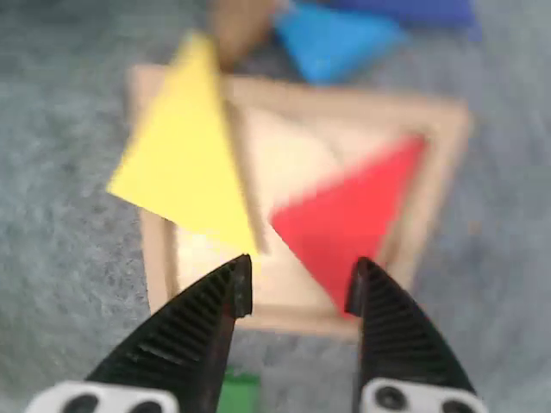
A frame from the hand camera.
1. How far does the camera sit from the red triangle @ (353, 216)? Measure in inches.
6.8
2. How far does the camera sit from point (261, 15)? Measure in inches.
5.2
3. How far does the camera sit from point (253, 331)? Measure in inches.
8.6
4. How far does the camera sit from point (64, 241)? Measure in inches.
7.5
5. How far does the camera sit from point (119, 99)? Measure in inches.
6.0
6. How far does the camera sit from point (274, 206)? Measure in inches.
6.8
